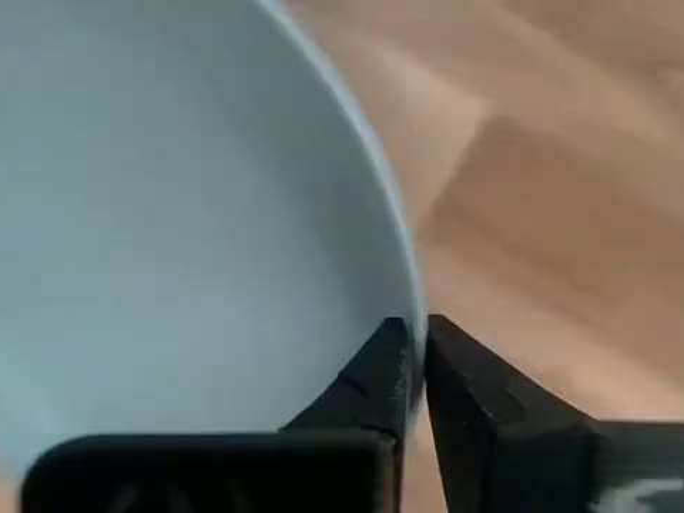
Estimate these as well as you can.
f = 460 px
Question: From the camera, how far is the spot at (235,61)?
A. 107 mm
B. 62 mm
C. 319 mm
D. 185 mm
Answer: A

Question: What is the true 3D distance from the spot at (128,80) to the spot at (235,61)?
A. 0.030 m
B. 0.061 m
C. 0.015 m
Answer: A

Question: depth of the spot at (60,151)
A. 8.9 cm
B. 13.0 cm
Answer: B

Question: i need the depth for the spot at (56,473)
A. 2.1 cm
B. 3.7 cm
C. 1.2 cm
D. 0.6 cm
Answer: B

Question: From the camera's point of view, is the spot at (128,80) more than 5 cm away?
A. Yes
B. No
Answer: A

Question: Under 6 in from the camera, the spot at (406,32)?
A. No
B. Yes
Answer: B

